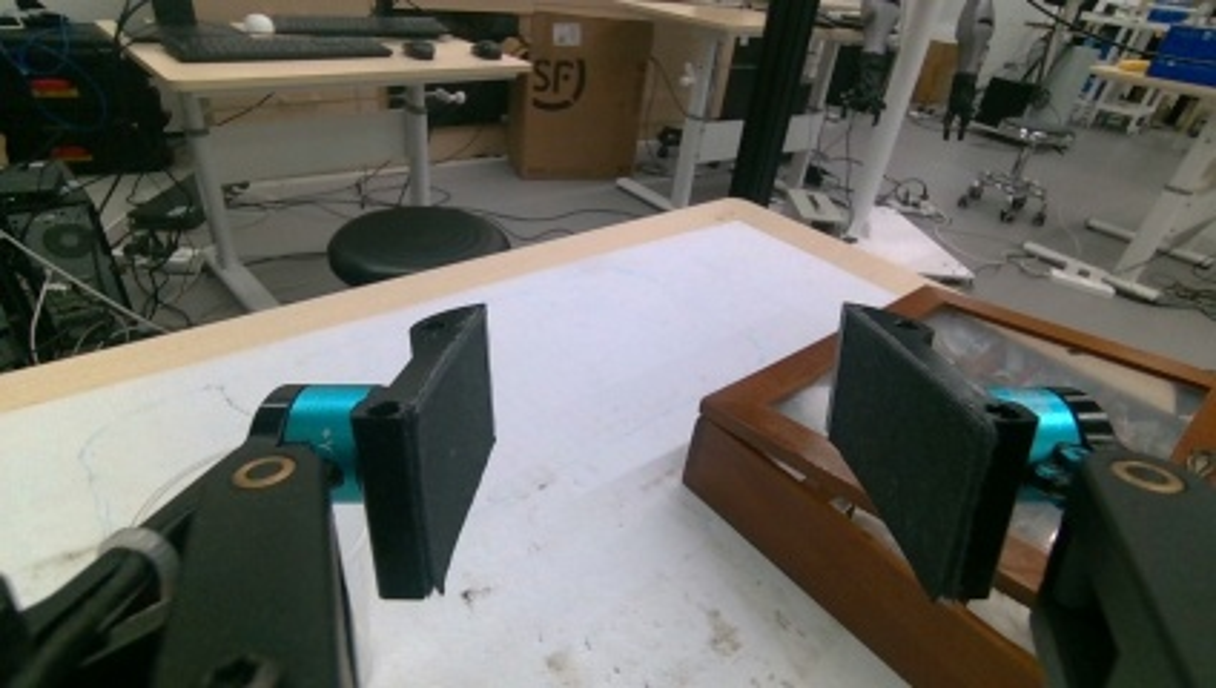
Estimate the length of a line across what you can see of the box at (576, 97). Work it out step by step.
Actual size ≈ 52.8 cm
Edges: (515, 91), (640, 105)
Size in pixels = √((640 − 515)² + (105 − 91)²) = 126 px
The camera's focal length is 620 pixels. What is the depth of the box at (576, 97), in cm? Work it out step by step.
Depth = focal length × actual size ÷ size in pixels = 620 × 52.8 ÷ 126 = 259.8 cm
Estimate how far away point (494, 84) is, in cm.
256.4
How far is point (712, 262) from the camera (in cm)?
61.4
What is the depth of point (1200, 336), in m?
2.094
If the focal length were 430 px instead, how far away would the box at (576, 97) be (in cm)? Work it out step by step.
Depth = focal length × actual size ÷ size in pixels = 430 × 52.8 ÷ 126 = 180.2 cm
